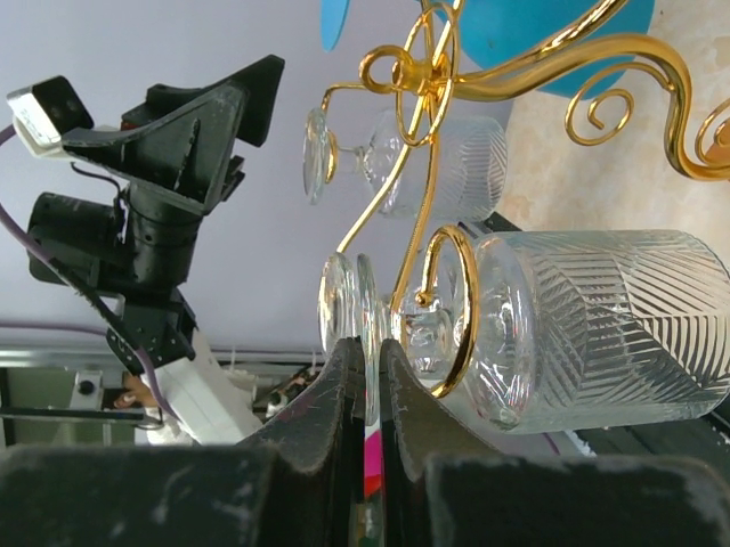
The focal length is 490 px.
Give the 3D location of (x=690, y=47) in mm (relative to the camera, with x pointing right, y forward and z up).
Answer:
(298, 434, 207)

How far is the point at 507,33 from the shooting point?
26.7 centimetres

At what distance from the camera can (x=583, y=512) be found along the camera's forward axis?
3.0 cm

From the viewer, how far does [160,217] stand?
0.376 m

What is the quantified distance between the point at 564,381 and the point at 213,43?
66.3 cm

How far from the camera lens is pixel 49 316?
2.490 ft

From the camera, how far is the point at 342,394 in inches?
3.79

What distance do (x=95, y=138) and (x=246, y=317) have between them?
541 millimetres

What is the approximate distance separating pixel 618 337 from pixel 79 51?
28.03 inches

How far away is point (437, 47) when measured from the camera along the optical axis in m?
0.201

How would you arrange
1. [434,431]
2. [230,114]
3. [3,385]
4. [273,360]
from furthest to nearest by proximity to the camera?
[3,385]
[273,360]
[230,114]
[434,431]

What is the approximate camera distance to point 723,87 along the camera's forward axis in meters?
0.402

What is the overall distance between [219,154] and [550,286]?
0.815ft

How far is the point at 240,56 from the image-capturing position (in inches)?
26.10

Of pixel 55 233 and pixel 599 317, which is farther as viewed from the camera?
pixel 55 233

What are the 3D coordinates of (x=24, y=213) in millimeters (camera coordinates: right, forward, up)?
(-465, 688, 82)

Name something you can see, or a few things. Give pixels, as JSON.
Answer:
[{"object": "clear ribbed wine glass", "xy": [586, 331]}]

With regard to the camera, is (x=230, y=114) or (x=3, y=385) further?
(x=3, y=385)
